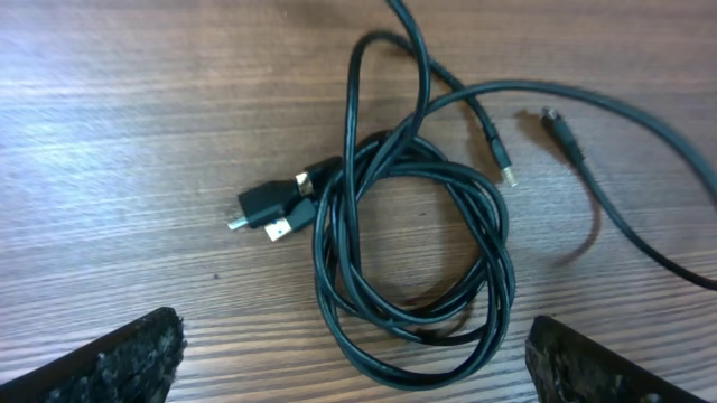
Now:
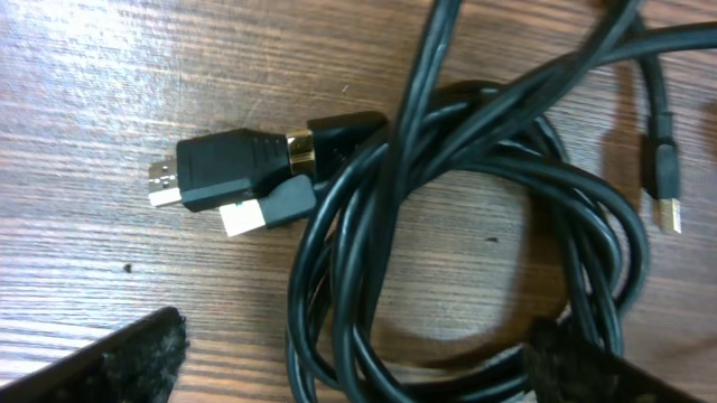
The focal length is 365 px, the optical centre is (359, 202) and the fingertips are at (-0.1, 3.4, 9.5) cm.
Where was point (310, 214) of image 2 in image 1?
[313, 219]
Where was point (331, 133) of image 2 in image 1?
[317, 171]
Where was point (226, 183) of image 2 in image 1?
[269, 208]
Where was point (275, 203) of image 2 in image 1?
[294, 216]
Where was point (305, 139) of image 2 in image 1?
[304, 177]
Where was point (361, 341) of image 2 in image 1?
[357, 274]
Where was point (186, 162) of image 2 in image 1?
[245, 203]
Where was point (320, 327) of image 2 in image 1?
[335, 275]
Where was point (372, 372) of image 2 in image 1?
[369, 292]
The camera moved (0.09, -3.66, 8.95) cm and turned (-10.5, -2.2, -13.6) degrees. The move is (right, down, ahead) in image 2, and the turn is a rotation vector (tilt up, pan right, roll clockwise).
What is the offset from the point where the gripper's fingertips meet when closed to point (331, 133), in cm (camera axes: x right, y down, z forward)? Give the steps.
In image 1: (317, 171)
Lens distortion: small
With the camera's turn undone = (317, 171) rotated by (10.5, 2.2, 13.6) degrees = (347, 95)
Shift in y = 95 - 133 = -38 px
Pixels from centre = 95 - 202 = -107 px
Depth = (focal length * move down - pixels from centre * move ahead) / shift = (365 * (-3.66) - (-107) * 8.95) / (-38) = (-1335.9 - (-957.65)) / (-38) = -378.25 / (-38) = 10.0 cm
Right of the camera = (x - centre x) * depth / focal length = (331 - 359) * 10.0 / 365 = -0.8 cm
Down from the camera = (y - centre y) * depth / focal length = (133 - 202) * 10.0 / 365 = -1.9 cm
Offset = (right, down, depth) - fingertips = (-0.8, -1.9, 10.0) - (-0.1, 3.4, 9.5) = (-0.7, -5.3, 0.5) cm
Would closing now pinch that exact spot? no
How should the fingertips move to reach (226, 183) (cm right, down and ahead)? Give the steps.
In image 1: (269, 208)
Lens distortion: small
With the camera's turn undone = (269, 208) rotated by (10.5, 2.2, 13.6) degrees = (291, 121)
Shift in x = 291 - 226 = 65 px
Pixels from centre = 291 - 359 = -68 px
Depth = (focal length * move right - pixels from centre * move ahead) / shift = (365 * 0.09 - (-68) * 8.95) / 65 = (32.85 - (-608.6)) / 65 = 641.45 / 65 = 9.9 cm
Right of the camera = (x - centre x) * depth / focal length = (226 - 359) * 9.9 / 365 = -3.6 cm
Down from the camera = (y - centre y) * depth / focal length = (183 - 202) * 9.9 / 365 = -0.5 cm
Offset = (right, down, depth) - fingertips = (-3.6, -0.5, 9.9) - (-0.1, 3.4, 9.5) = (-3.5, -3.9, 0.4) cm
Would closing now pinch that exact spot? no
